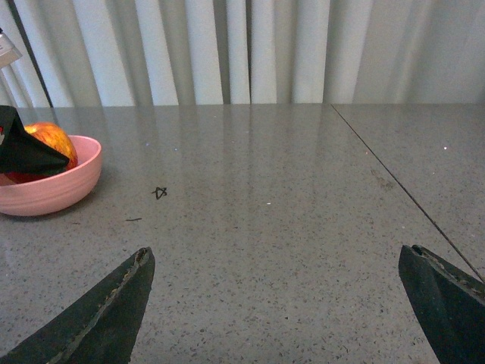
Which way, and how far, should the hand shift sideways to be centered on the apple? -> left: 23.1 cm
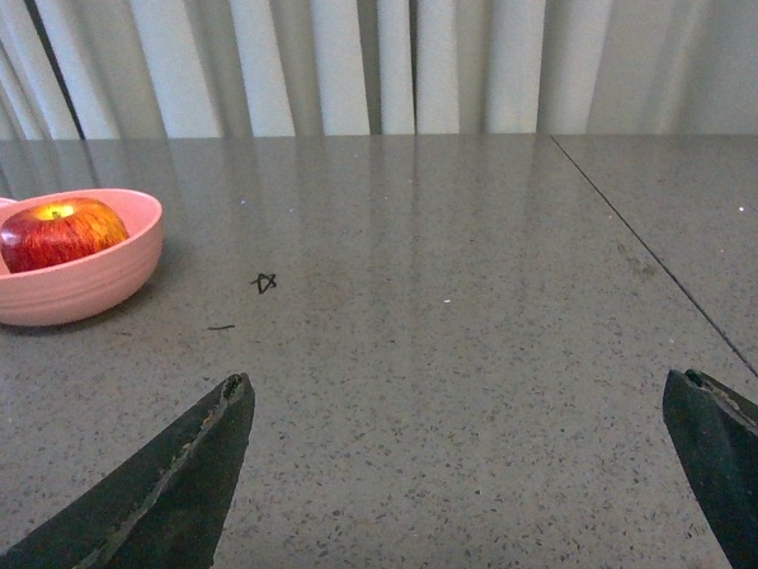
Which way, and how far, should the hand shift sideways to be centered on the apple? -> left: 24.3 cm
